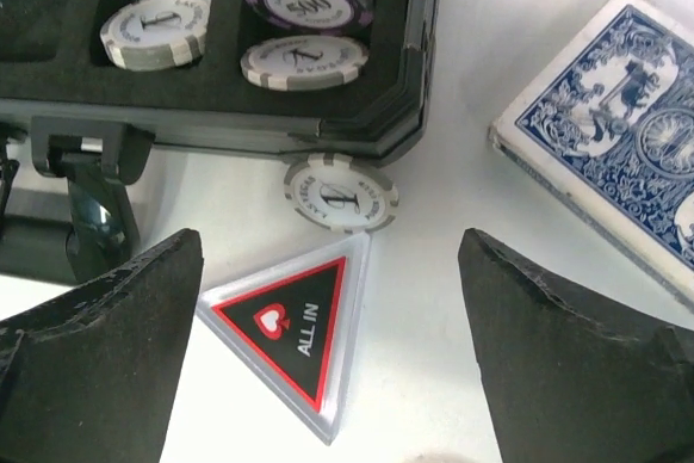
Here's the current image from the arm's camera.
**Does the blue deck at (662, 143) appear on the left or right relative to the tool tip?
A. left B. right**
B. right

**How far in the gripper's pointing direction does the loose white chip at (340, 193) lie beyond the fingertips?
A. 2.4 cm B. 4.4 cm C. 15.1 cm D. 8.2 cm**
A. 2.4 cm

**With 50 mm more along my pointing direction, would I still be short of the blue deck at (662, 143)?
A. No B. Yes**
A. No

